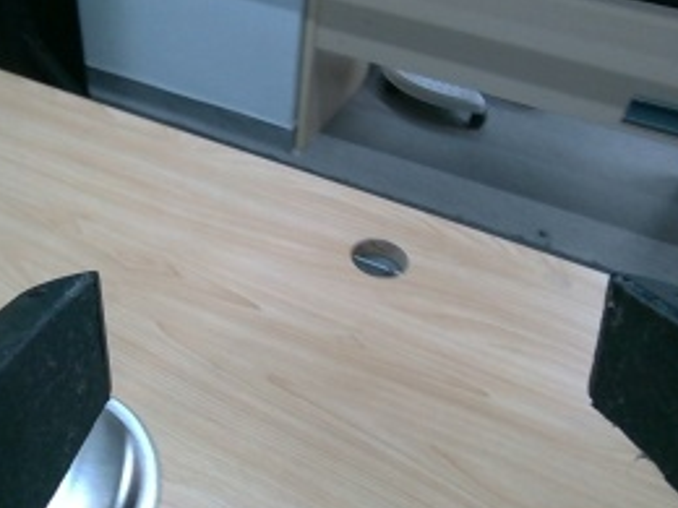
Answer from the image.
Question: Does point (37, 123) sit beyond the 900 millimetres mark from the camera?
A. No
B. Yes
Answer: A. No

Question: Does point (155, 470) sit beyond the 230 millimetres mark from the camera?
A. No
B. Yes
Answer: B. Yes

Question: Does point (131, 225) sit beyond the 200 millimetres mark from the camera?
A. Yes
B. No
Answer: A. Yes

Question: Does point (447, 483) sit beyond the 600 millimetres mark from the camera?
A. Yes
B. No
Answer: B. No

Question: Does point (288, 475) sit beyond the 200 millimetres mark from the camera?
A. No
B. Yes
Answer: B. Yes

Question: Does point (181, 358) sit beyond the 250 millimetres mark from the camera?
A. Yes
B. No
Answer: A. Yes

